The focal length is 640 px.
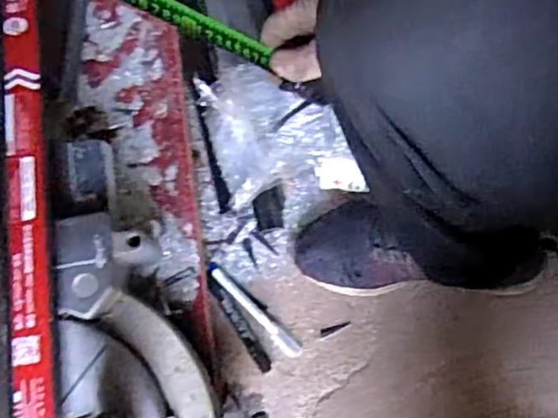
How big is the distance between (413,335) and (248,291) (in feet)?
0.652

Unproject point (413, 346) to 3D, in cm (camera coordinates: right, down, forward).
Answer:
(15.4, 15.8, 72.7)

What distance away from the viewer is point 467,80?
32.6cm

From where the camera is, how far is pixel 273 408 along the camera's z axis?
71.8 centimetres

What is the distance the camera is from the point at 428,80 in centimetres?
32.8

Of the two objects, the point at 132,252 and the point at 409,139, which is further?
the point at 132,252

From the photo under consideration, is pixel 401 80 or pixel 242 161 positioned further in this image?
pixel 242 161

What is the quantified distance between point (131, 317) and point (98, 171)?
0.559 ft

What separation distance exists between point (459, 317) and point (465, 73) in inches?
18.33

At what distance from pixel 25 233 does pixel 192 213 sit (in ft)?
0.597

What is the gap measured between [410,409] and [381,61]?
0.498 m

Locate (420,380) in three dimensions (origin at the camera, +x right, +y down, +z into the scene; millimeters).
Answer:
(160, 194, 716)

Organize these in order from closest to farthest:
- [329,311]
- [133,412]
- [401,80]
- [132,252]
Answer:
[401,80] → [133,412] → [132,252] → [329,311]

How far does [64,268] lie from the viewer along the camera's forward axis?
26.14 inches

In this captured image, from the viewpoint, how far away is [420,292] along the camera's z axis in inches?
29.03

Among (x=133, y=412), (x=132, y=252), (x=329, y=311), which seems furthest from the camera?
(x=329, y=311)

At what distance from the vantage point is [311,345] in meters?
0.734

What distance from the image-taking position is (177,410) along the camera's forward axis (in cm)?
63.5

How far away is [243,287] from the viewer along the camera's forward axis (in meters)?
0.764

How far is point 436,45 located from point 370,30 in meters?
0.034

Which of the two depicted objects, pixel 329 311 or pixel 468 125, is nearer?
pixel 468 125

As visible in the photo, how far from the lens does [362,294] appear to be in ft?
2.454

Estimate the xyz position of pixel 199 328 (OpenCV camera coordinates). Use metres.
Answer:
(-0.088, 0.133, 0.718)
